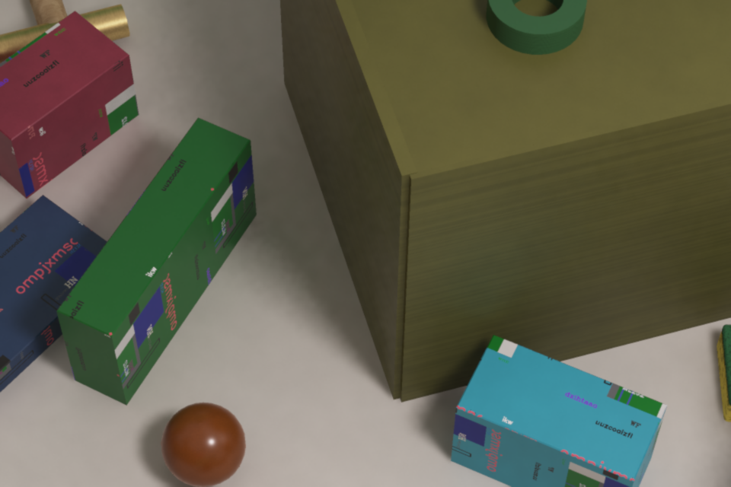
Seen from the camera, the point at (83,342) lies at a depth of 1.2 m.
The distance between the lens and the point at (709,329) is 1.3 m.
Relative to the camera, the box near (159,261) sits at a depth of 1.2 m.
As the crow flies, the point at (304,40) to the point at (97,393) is 0.3 m.
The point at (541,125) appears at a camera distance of 1.1 m.
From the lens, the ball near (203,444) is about 1.2 m away.
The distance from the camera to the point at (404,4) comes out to 1.1 m.
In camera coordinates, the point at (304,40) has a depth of 1.3 m.
